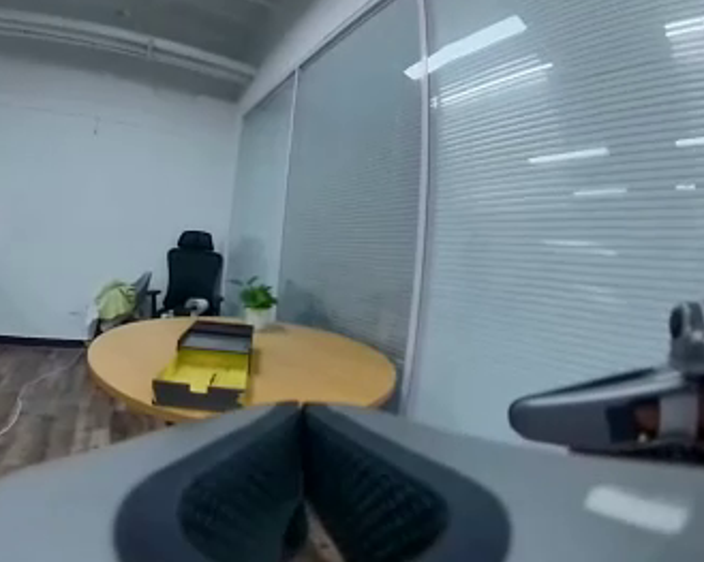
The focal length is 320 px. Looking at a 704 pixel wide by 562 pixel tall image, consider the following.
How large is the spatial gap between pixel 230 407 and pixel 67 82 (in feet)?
10.72

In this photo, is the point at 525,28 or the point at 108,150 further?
the point at 108,150

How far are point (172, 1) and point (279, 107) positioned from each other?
65.03 inches

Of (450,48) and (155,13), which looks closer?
(450,48)

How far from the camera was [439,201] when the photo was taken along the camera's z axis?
1.12 metres

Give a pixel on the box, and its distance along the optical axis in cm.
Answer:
[202,364], 80.9 cm

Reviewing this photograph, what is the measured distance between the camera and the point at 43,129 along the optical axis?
1.81m

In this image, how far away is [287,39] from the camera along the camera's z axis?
2.02 metres

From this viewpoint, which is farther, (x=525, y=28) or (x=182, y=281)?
(x=182, y=281)

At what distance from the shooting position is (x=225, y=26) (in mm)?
2432

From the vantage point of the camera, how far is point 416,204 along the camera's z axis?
1.20m

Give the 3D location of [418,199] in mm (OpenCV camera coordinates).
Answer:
(253, -300, 1192)

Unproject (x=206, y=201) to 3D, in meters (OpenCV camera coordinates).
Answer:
(-1.406, -0.763, 2.854)

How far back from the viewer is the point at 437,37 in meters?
1.07

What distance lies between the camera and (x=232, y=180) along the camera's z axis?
2993mm

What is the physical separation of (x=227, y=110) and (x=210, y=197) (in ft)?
3.16

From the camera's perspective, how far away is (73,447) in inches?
44.77

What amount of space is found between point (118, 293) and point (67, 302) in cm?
75.3
